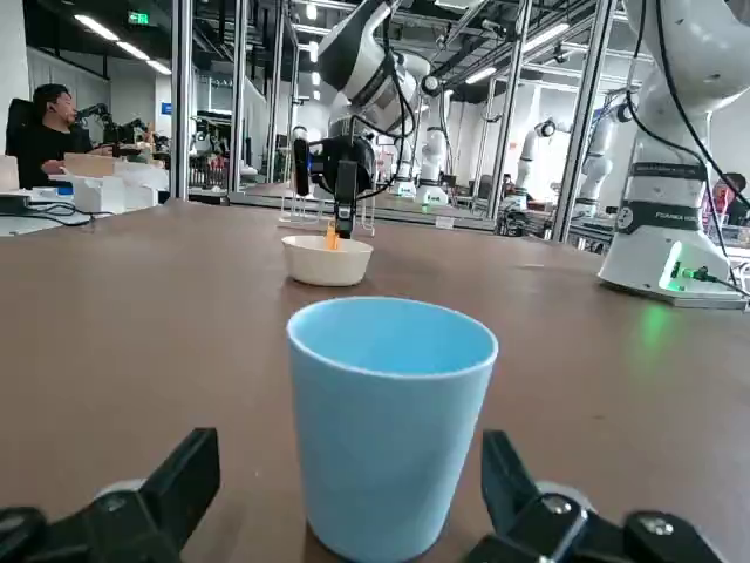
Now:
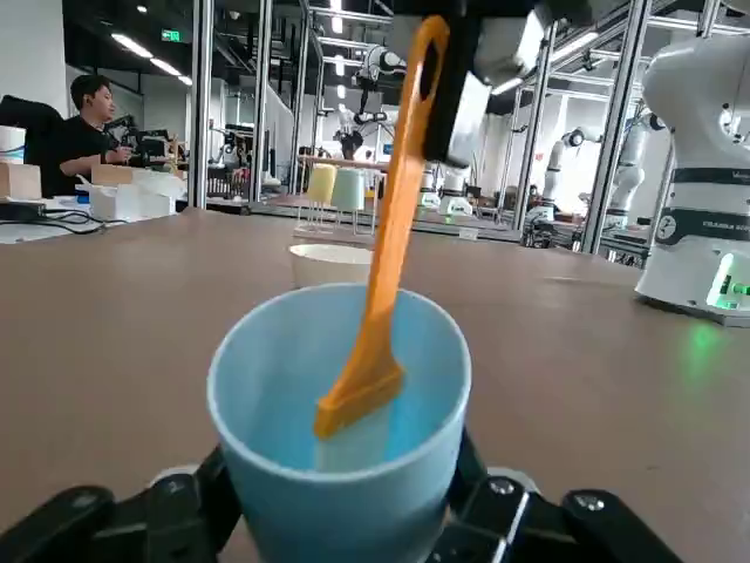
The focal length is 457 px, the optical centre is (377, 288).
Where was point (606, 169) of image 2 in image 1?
[574, 161]
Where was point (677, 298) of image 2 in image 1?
[634, 282]
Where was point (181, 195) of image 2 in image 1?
[163, 186]
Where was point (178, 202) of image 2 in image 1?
[161, 193]
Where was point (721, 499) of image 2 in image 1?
[648, 437]
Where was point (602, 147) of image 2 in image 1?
[571, 139]
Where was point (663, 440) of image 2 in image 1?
[609, 397]
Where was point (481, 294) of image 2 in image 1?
[458, 280]
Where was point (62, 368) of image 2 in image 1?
[97, 347]
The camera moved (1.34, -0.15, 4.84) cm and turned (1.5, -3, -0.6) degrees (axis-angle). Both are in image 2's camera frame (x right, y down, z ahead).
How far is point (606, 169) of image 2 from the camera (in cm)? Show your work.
In image 1: (574, 161)
Lens distortion: small
Without the rotation = (574, 161) rotated by (-1.5, 3, 0.6) degrees = (603, 173)
Parallax in y = 173 − 169 = 4 px, too small to triangulate
Estimated depth ≈ 135.2 cm
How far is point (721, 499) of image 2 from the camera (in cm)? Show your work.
In image 1: (648, 437)
Lens distortion: small
Without the rotation = (648, 437) rotated by (-1.5, 3, 0.6) degrees = (682, 459)
Parallax in y = 459 − 499 = -40 px
Pixels from centre = 459 − 288 = 171 px
Depth = (focal length × move down − pixels from centre × move ahead) / parallax = (457 × (-0.15) − 171 × 4.84) / (-40) = (-68.55 − 827.64) / (-40) = -896.19 / (-40) = 22.4 cm
